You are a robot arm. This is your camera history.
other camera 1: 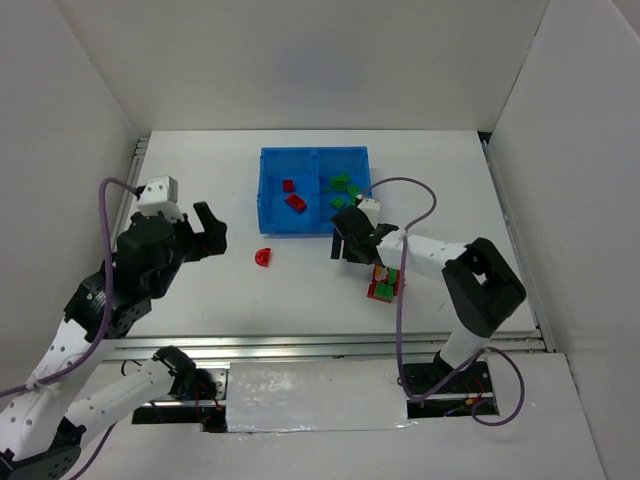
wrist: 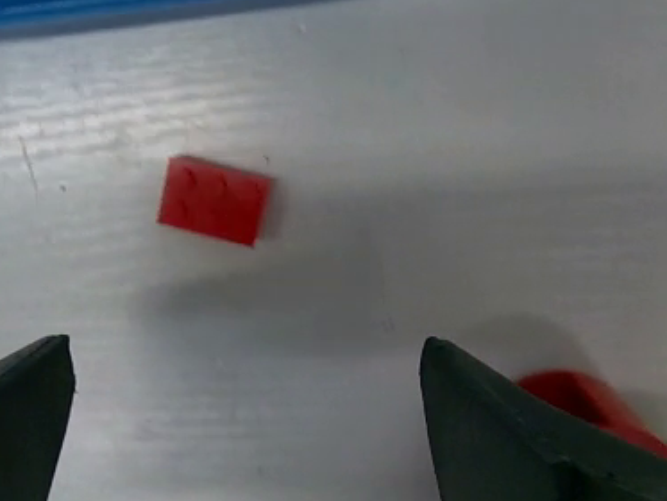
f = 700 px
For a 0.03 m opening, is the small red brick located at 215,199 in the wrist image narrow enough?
Yes
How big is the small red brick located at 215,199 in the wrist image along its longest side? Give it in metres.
Approximately 0.024 m
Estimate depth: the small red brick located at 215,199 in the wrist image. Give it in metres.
Approximately 0.165 m
